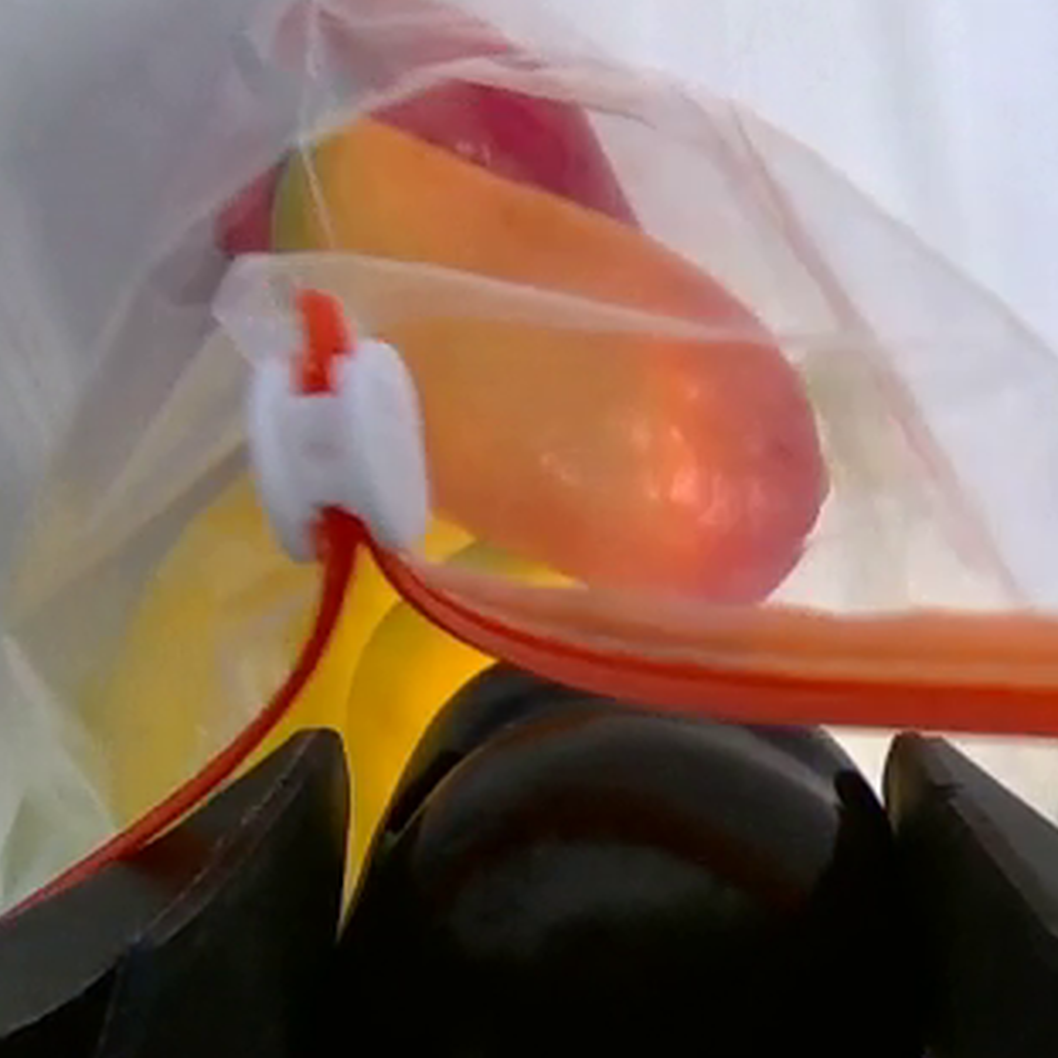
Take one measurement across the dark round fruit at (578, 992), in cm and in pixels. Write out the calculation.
True size ≈ 5.6 cm
Opposite edges: (331, 950), (924, 1053)
Size in the image = √((924 - 331)² + (1053 - 950)²) = 602 px
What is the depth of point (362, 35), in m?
0.299
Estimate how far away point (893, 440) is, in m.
0.410
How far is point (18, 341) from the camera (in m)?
0.268
